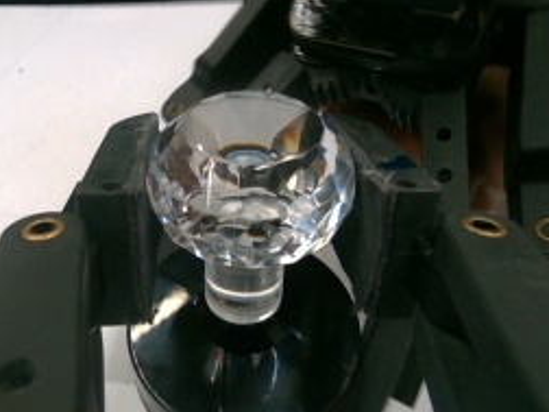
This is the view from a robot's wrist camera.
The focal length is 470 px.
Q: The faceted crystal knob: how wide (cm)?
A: 3.4 centimeters
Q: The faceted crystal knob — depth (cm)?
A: 7.8 centimeters
